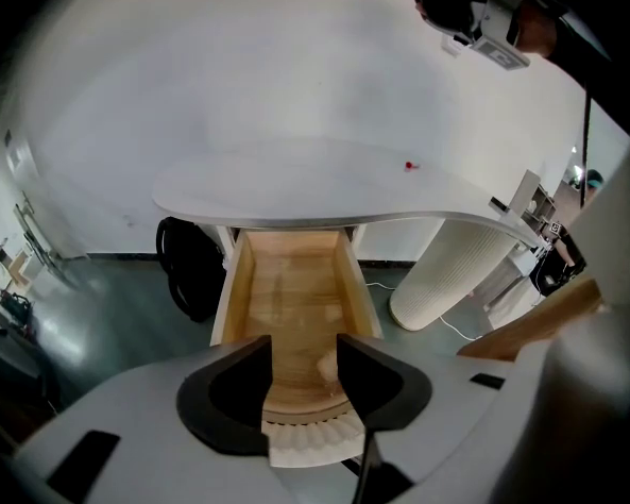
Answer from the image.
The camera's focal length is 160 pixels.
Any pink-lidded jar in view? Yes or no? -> No
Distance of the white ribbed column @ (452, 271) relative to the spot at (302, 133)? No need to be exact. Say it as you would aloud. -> Seventy-eight centimetres
